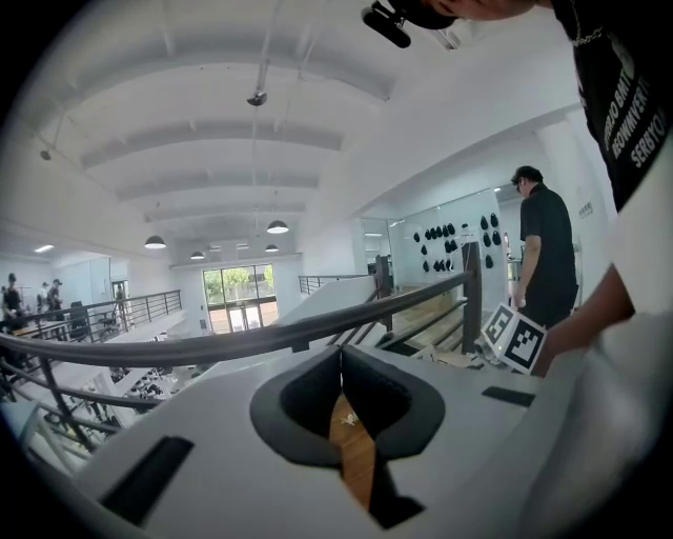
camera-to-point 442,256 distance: 10.6 ft
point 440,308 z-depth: 10.0 ft
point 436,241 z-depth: 10.9 ft
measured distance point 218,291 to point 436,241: 24.5 ft
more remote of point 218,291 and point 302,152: Point 218,291
